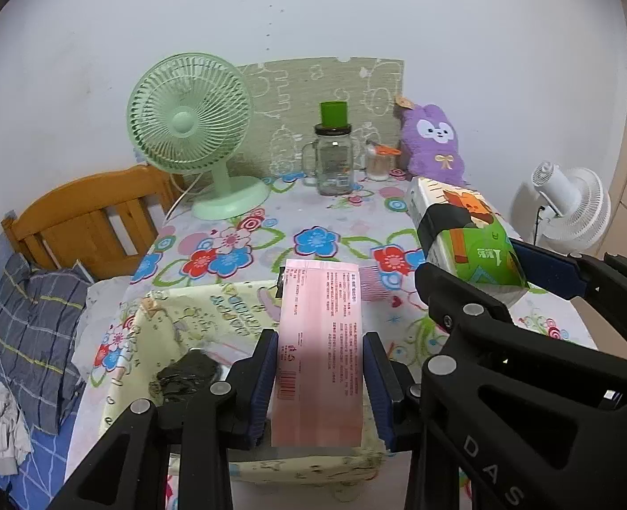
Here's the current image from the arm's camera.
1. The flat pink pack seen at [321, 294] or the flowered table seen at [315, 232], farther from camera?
the flowered table
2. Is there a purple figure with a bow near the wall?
Yes, there is.
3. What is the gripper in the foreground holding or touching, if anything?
A flat pink package
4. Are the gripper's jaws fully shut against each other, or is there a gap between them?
There is a gap; they're partly open
